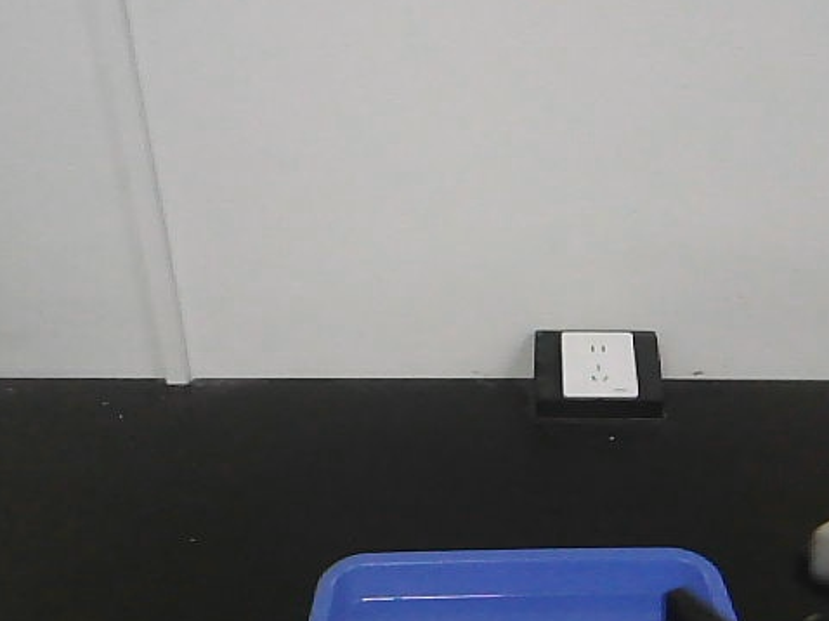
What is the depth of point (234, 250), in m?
0.991
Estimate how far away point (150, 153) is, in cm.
94.2
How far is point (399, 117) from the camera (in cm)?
92.3
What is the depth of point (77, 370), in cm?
106.3
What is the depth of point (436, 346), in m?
1.048
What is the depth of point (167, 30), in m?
0.894
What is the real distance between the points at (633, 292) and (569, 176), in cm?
16.1
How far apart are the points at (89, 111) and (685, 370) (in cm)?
74.2
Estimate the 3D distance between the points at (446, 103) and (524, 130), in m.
0.089
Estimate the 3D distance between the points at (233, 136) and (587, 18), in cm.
40.3
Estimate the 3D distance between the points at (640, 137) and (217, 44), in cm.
46.2
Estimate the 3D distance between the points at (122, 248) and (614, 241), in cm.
57.4
